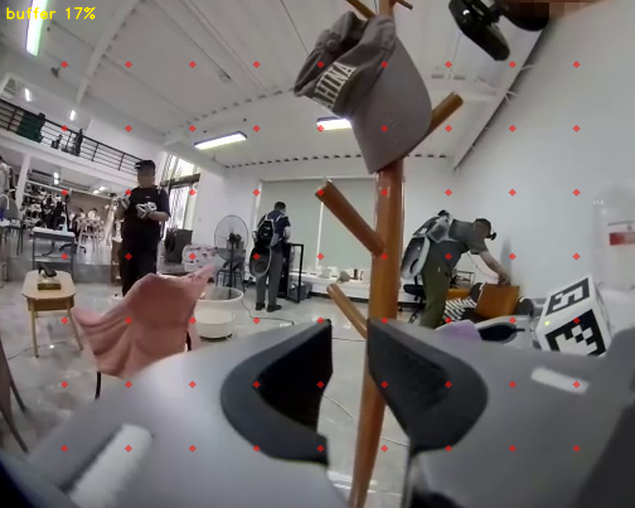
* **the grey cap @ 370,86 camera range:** 0.14 m
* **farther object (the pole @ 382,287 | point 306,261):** point 306,261
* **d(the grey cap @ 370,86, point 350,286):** 3.46 m
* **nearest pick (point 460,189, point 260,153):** point 460,189
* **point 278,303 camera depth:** 3.14 m
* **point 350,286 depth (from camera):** 3.46 m
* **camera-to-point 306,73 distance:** 0.17 m
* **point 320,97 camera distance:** 0.17 m
